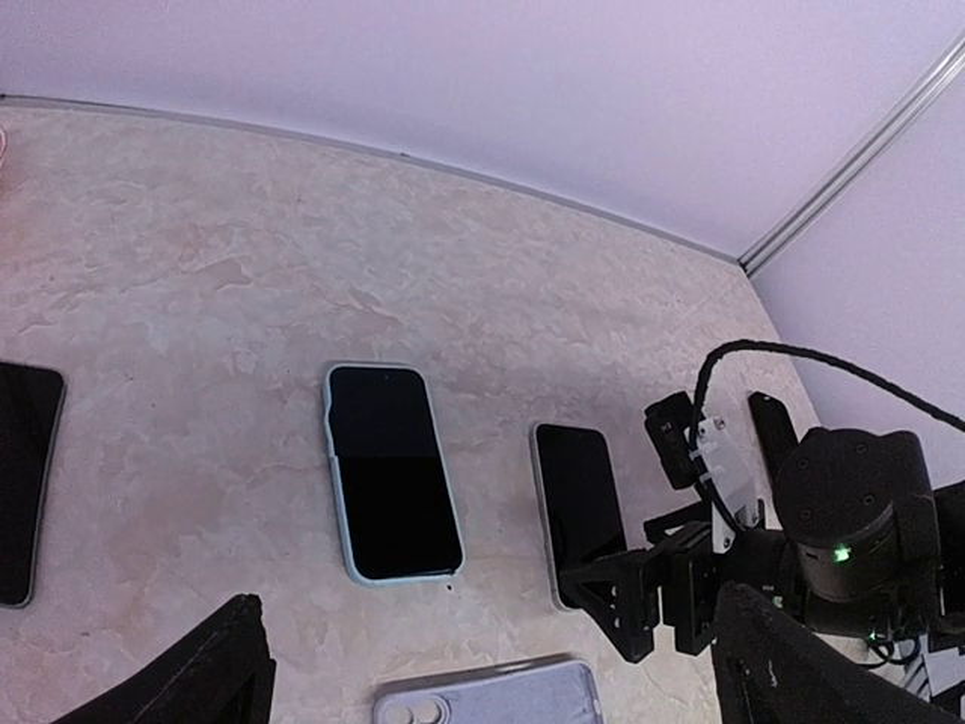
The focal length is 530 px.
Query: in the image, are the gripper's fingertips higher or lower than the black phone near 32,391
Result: lower
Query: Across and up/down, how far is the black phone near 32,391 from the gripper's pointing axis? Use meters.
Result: 0.273 left; 0.034 down
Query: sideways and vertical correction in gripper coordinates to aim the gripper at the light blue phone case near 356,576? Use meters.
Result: 0.074 left; 0.148 down
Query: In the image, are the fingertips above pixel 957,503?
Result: no
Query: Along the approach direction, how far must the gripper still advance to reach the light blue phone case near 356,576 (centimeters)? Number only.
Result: 13.9
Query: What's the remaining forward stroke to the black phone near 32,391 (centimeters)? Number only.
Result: 14.7
